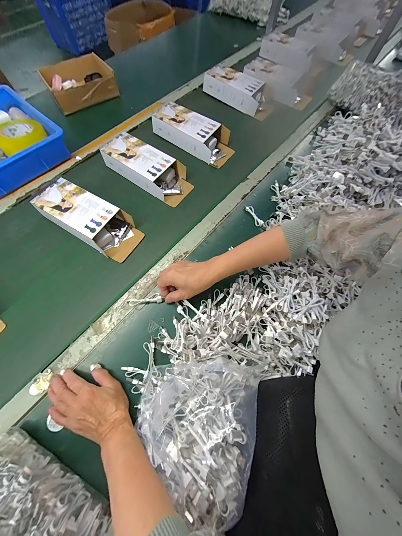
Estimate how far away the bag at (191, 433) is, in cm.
30.9
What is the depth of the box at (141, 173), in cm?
55.4
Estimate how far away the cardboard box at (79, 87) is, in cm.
70.3
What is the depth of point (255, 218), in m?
0.510
